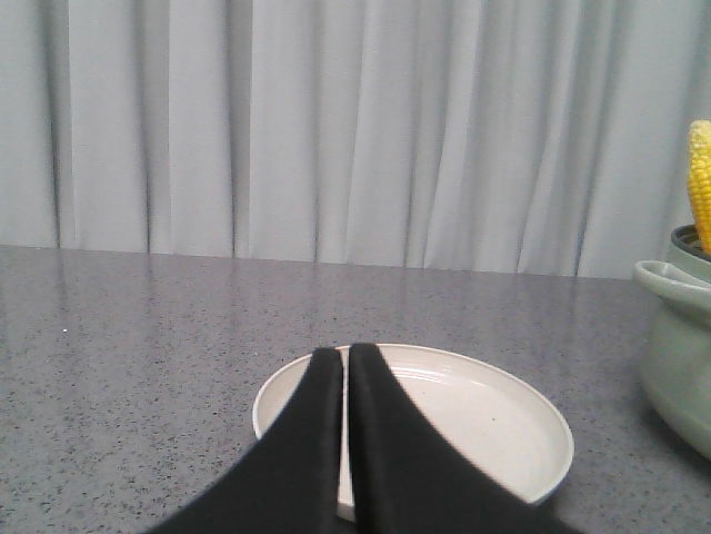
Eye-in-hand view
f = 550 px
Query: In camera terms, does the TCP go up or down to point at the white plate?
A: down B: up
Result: A
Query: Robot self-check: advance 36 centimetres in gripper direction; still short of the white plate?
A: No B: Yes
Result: A
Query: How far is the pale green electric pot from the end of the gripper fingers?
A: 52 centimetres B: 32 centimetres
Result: B
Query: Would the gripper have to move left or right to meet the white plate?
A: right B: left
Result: A
